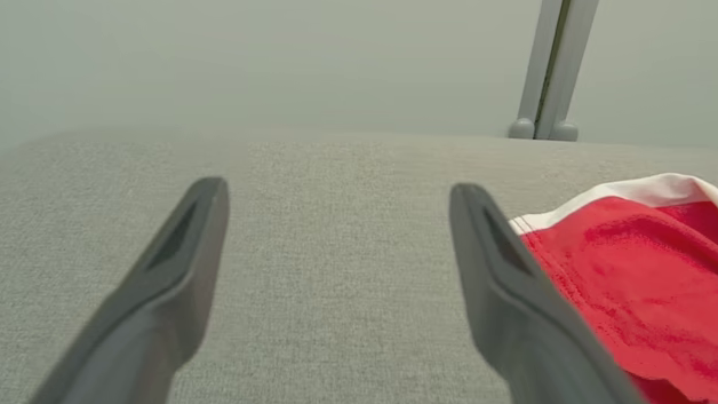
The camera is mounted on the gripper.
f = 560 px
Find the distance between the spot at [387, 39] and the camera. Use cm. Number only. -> 83
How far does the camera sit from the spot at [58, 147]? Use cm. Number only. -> 46
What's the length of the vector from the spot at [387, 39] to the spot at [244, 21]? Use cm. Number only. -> 22
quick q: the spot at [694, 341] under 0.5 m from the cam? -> Yes
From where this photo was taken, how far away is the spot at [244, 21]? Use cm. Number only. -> 81
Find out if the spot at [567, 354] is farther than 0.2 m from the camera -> No
